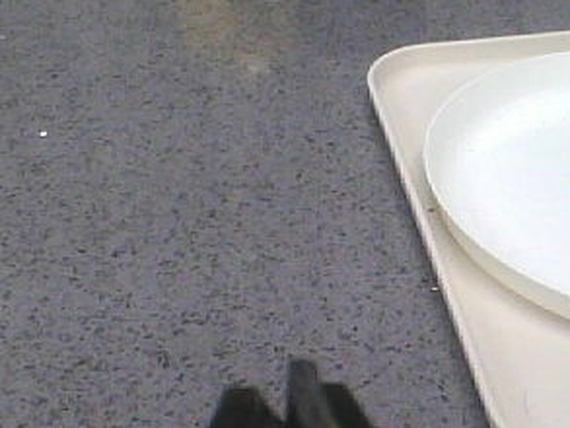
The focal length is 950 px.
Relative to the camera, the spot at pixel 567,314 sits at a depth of 0.340 m.
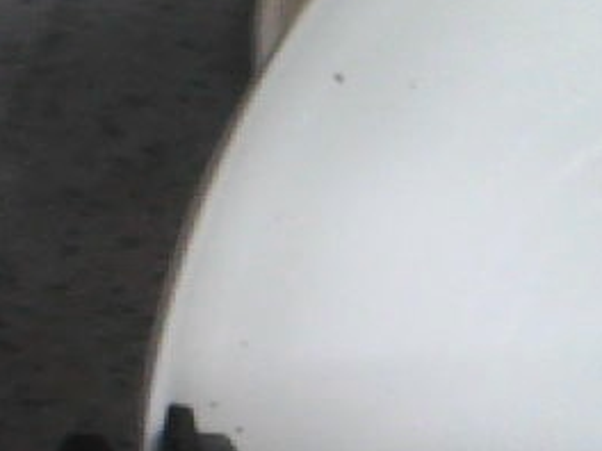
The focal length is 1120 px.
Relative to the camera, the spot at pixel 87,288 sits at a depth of 0.238 m.
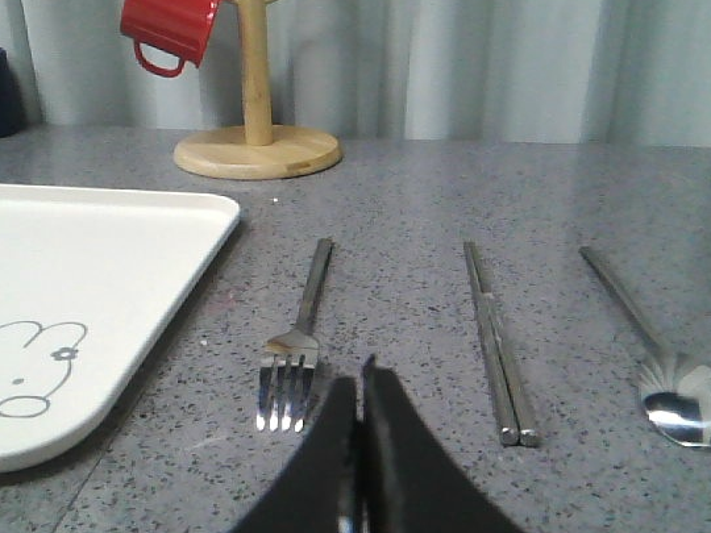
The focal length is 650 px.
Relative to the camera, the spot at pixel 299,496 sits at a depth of 0.077 m.
